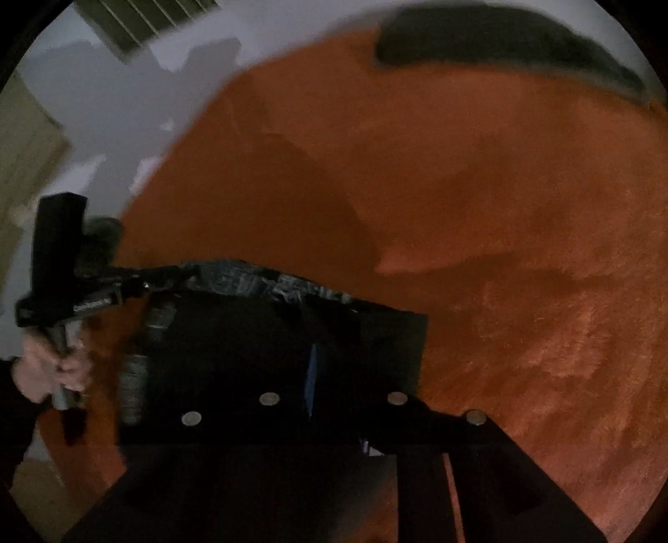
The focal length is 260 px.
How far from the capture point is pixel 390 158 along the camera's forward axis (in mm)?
245

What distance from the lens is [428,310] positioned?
175 mm

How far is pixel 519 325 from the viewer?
143 mm

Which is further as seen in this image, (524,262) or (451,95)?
(451,95)

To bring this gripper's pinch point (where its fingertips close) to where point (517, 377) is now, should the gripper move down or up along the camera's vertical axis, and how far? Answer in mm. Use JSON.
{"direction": "down", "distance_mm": 28}

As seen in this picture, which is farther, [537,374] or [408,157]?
[408,157]

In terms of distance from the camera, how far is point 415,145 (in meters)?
0.24

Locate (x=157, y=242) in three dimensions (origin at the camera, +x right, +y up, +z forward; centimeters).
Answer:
(-32.2, 7.3, 38.7)

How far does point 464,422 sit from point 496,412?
0.344 ft

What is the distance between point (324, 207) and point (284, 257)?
6.4 centimetres

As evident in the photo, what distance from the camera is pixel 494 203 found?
181 millimetres

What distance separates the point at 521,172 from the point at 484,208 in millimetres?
67

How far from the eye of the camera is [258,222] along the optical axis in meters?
0.28

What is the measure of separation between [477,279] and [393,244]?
73 millimetres

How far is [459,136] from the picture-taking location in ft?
0.72

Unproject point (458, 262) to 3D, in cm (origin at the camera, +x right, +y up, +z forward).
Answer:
(9.5, 1.5, 17.7)

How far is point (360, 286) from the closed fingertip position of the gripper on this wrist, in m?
0.08

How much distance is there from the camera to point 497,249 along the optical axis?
0.17 meters

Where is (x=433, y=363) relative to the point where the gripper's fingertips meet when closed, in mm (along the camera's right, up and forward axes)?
(67, -18, 29)

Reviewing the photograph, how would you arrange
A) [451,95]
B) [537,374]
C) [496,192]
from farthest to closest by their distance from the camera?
1. [451,95]
2. [496,192]
3. [537,374]

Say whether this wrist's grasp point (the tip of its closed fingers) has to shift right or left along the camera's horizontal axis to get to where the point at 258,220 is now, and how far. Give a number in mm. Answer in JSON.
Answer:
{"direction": "left", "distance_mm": 88}

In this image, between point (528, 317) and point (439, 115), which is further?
point (439, 115)

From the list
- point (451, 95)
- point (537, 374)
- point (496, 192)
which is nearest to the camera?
point (537, 374)

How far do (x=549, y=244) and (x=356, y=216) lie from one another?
17.4 centimetres

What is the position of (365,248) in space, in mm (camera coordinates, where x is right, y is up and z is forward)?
(27, 28, 213)

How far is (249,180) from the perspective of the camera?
0.33 m

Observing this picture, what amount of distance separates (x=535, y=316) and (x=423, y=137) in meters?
0.21
